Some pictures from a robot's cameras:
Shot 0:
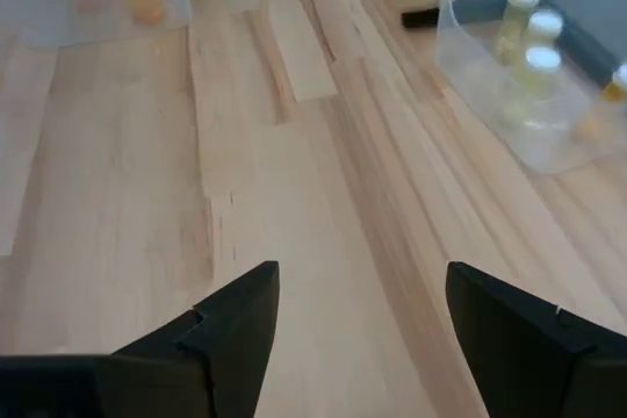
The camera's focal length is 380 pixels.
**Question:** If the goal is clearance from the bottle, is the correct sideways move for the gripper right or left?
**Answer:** left

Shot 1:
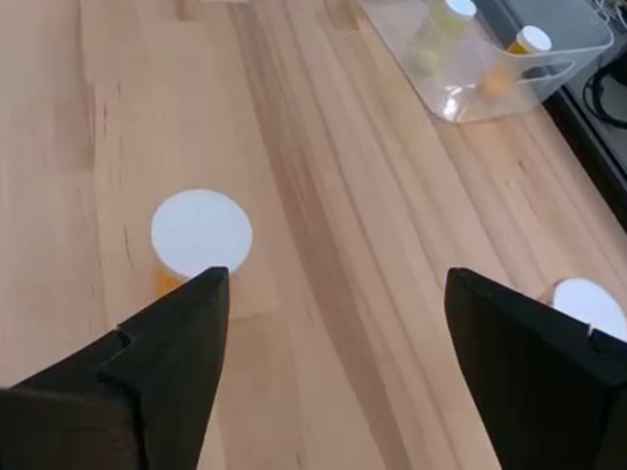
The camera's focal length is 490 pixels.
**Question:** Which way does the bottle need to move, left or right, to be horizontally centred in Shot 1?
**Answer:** left

